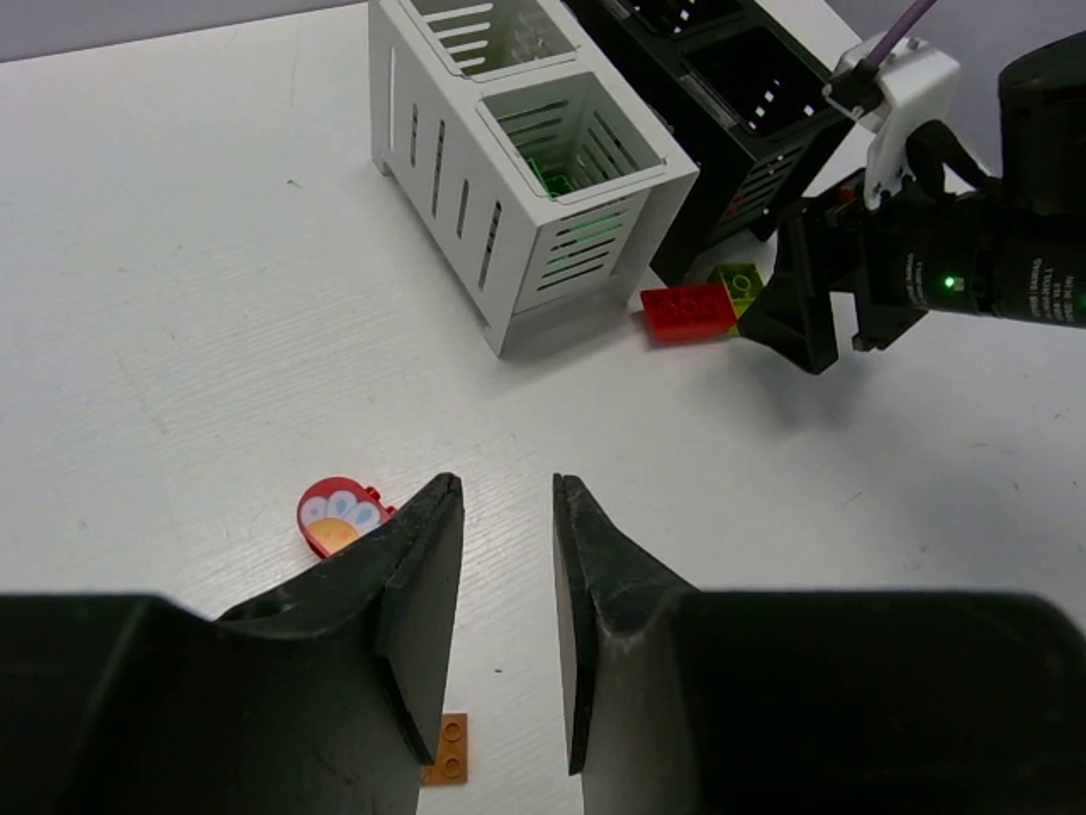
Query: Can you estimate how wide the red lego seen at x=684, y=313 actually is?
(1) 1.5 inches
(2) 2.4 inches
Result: (1)
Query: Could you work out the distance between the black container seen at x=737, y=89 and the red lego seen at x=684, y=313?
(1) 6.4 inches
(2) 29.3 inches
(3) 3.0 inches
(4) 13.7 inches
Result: (1)
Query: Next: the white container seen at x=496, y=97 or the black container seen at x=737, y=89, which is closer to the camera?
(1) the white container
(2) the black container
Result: (1)
